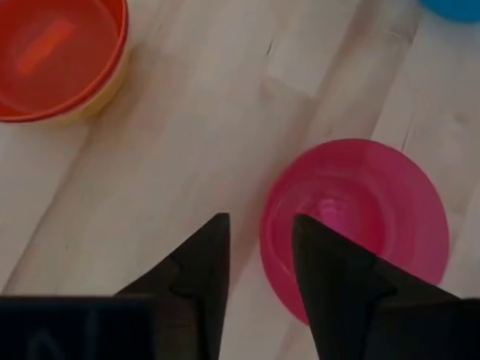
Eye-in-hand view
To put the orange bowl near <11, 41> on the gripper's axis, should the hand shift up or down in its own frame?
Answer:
Up.
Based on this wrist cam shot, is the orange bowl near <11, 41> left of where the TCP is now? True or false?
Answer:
True.
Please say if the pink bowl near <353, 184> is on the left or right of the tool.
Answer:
Right.
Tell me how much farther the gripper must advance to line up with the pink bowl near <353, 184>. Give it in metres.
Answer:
0.136 metres.
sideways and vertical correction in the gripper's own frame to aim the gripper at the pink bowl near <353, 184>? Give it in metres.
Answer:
0.076 metres to the right; 0.038 metres down.
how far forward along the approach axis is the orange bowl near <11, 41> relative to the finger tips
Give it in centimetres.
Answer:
14.1 centimetres.
